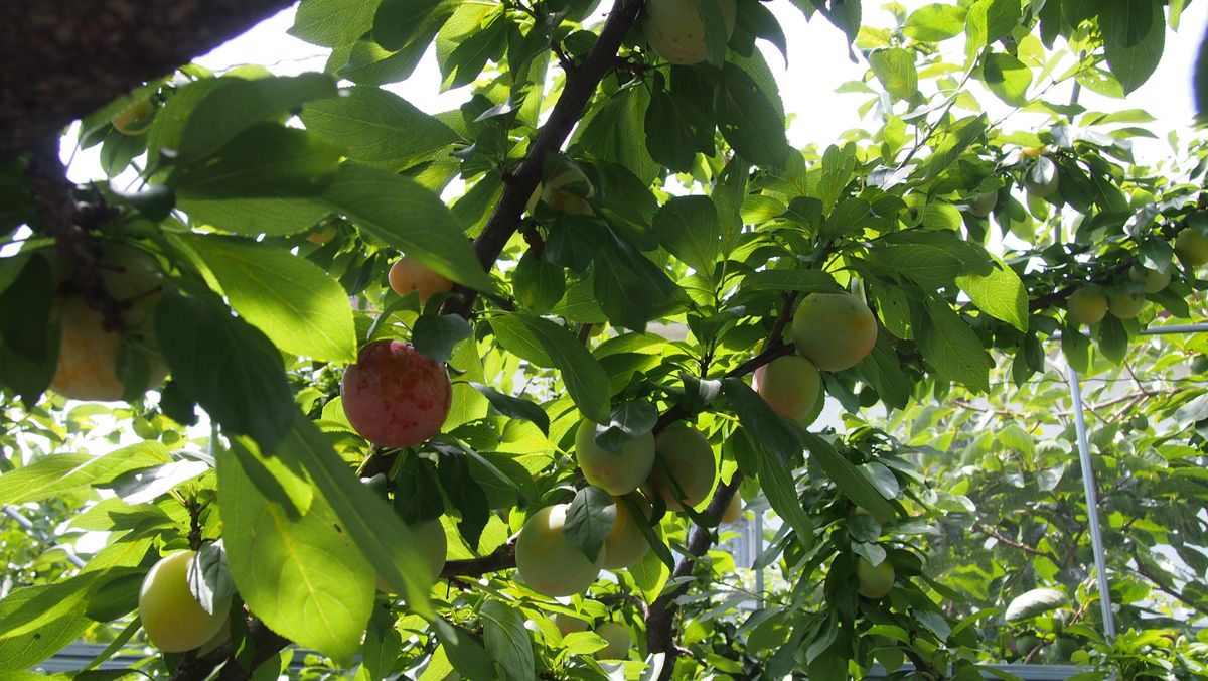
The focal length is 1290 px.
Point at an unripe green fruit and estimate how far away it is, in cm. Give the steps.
Pixel: (176, 607)
Endpoints: (159, 559), (193, 647)
Apparent span = √((193 - 159)² + (647 - 559)²) = 94 px
Physical span ≈ 4.4 cm
Distance from the camera = focal length × physical span / apparent span = 1290 × 4.4 / 94 = 60.4 cm
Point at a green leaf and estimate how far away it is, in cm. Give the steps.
Pixel: (294, 566)
Endpoints: (216, 457), (358, 646)
Apparent span = √((358 - 216)² + (646 - 457)²) = 236 px
Physical span ≈ 8.6 cm
Distance from the camera = focal length × physical span / apparent span = 1290 × 8.6 / 236 = 47.0 cm
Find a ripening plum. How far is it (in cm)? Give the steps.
Pixel: (103, 344)
Endpoints: (85, 399), (139, 251)
Apparent span = √((139 - 85)² + (399 - 251)²) = 158 px
Physical span ≈ 5.1 cm
Distance from the camera = focal length × physical span / apparent span = 1290 × 5.1 / 158 = 41.6 cm
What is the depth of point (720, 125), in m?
0.65
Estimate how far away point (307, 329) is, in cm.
44.2
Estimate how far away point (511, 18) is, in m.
0.69
